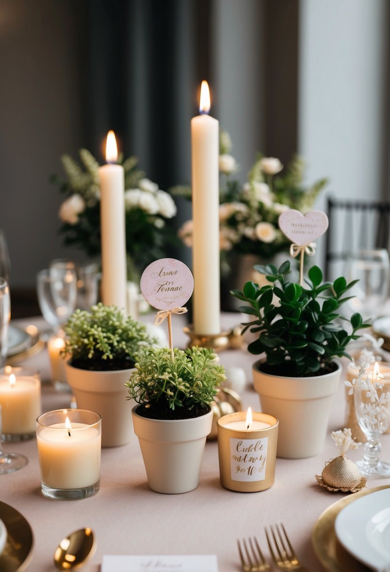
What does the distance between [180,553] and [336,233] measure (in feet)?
10.9

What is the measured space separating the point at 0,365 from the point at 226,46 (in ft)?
9.85

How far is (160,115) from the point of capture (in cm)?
389

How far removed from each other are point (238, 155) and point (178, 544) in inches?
130

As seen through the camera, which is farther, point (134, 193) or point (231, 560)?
point (134, 193)

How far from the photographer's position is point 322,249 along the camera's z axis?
3.69 meters

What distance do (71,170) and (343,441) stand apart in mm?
1187

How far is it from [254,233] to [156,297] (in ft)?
2.92

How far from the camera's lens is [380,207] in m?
2.67

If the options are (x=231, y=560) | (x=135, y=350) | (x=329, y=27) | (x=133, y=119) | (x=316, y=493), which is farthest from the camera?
(x=133, y=119)

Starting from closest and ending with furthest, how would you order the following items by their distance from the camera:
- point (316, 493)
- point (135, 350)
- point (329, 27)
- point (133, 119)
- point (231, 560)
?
point (231, 560), point (316, 493), point (135, 350), point (329, 27), point (133, 119)

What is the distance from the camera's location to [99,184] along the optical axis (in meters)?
1.66

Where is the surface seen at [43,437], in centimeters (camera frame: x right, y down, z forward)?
(-18, 18, 74)

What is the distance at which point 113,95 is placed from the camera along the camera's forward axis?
4082mm

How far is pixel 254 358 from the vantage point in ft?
4.40

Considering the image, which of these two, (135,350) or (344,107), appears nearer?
(135,350)

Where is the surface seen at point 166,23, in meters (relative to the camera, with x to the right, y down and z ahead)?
(-0.17, -1.60, 3.80)

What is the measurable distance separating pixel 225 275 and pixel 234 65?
2.24 meters

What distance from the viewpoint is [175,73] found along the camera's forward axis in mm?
3807

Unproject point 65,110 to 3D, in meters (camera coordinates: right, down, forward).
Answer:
(-0.90, -1.22, 4.35)

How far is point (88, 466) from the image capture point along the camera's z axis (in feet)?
2.42

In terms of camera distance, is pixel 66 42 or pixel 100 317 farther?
pixel 66 42

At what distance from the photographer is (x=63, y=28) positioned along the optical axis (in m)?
4.25
